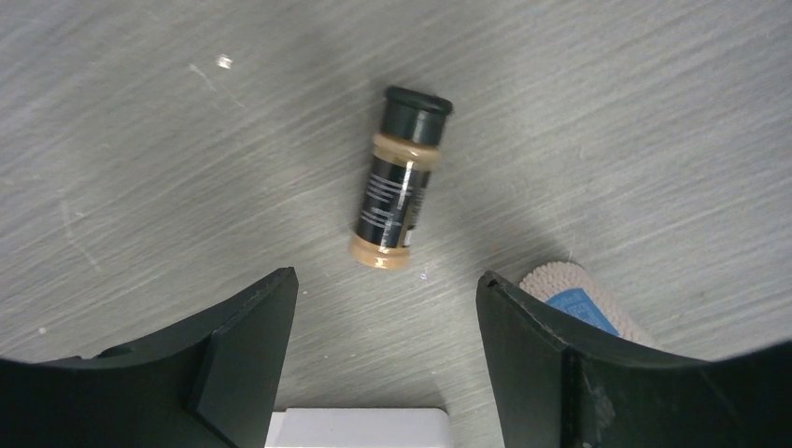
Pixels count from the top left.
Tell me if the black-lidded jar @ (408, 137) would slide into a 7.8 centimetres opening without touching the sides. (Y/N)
Y
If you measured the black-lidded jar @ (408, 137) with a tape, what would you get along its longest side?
10.3 centimetres
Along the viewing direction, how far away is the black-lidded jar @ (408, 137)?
22.2 centimetres
